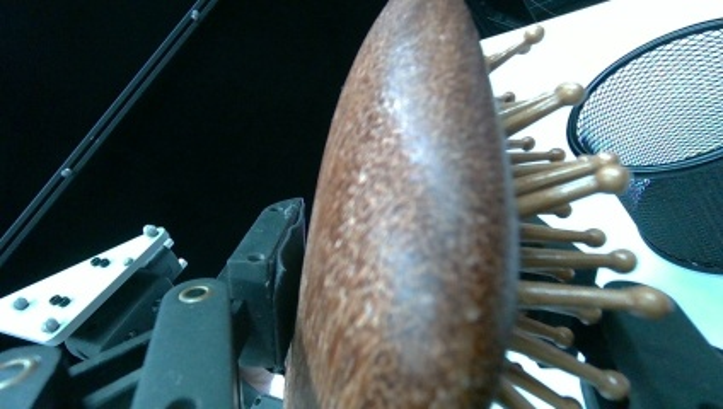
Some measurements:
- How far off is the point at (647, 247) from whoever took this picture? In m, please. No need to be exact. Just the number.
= 0.23
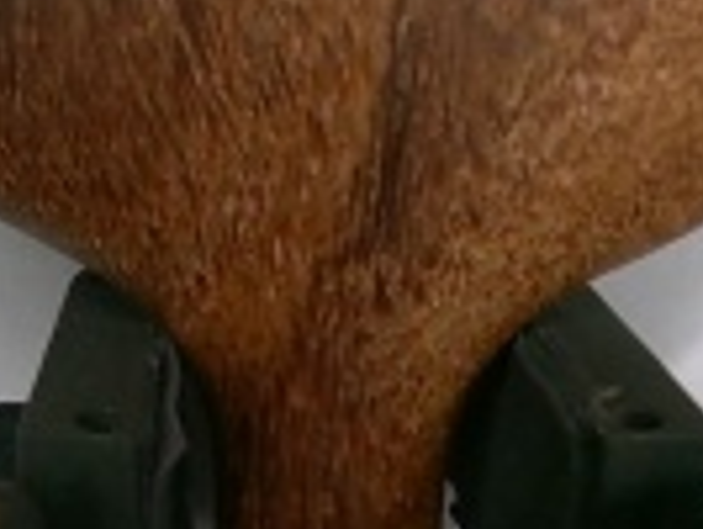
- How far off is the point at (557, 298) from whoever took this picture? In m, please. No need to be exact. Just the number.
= 0.08
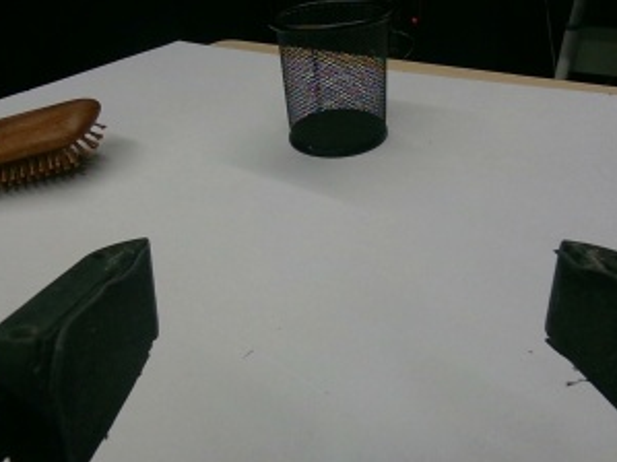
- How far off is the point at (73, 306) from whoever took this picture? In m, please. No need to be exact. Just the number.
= 0.06
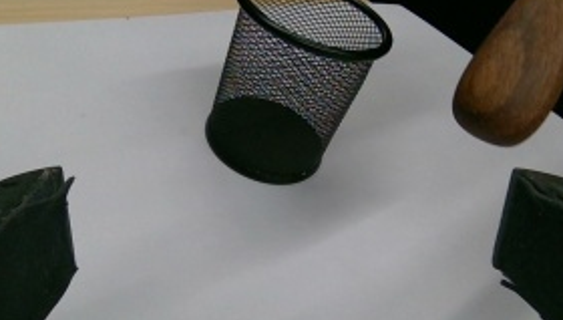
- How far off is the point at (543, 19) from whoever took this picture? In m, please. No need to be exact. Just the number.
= 0.14
